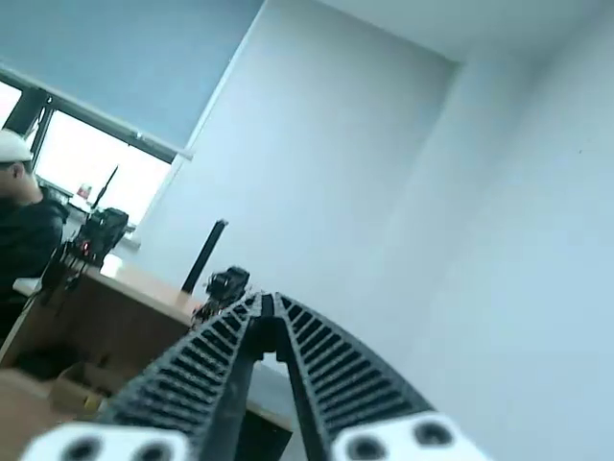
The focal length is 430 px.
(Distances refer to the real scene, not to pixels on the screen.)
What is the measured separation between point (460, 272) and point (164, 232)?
1487mm

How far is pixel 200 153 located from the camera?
239.6 centimetres

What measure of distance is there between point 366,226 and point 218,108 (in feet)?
3.463

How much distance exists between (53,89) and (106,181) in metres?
0.572

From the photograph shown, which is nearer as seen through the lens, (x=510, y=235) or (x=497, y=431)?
(x=497, y=431)

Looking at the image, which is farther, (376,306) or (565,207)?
(376,306)

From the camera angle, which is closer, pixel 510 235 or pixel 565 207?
pixel 565 207

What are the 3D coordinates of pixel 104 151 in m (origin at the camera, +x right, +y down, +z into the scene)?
(-1.101, -0.414, 2.423)

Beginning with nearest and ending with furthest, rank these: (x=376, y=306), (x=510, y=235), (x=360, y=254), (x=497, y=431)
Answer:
(x=497, y=431) → (x=510, y=235) → (x=376, y=306) → (x=360, y=254)

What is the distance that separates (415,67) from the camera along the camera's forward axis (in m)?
2.540

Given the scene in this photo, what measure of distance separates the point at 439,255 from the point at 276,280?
0.834 metres

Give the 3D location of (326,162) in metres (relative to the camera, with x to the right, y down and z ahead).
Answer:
(0.134, -0.351, 2.413)

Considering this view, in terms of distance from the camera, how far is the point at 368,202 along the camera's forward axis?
2.384 metres

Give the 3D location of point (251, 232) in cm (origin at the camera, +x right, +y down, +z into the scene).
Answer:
(-27.3, 3.7, 233.5)

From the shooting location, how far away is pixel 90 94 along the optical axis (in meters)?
2.386

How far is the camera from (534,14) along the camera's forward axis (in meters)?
2.147

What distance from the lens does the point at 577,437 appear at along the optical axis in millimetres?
953

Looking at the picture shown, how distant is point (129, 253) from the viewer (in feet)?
7.454

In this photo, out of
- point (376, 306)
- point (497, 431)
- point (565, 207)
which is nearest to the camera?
point (497, 431)

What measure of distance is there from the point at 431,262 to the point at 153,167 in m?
1.566

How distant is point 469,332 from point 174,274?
1.461 metres

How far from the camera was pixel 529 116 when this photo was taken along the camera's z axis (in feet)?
6.848

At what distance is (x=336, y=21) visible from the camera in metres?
2.577
